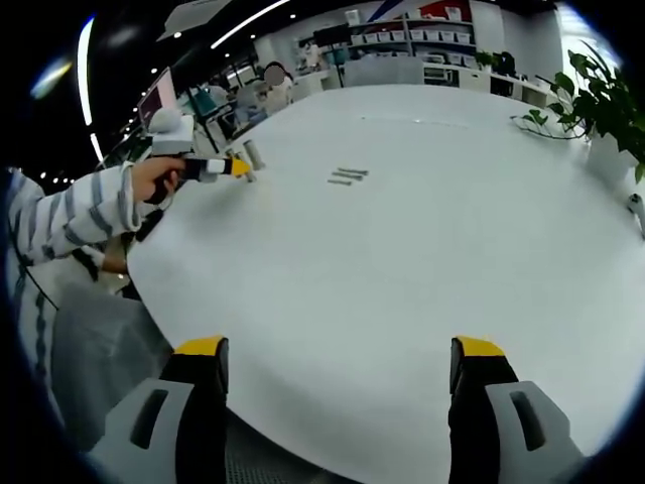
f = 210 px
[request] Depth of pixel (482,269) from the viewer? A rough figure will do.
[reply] approximately 159 millimetres
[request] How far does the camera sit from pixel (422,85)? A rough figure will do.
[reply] approximately 705 millimetres
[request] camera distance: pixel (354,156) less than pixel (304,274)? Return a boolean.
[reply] false
